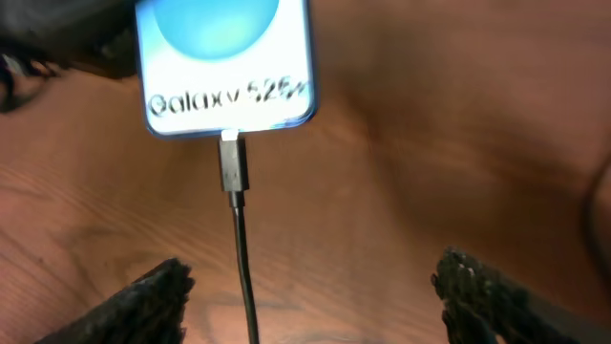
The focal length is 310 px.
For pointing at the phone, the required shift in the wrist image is up.
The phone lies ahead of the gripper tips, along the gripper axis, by 54 mm.
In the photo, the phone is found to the left of the gripper.
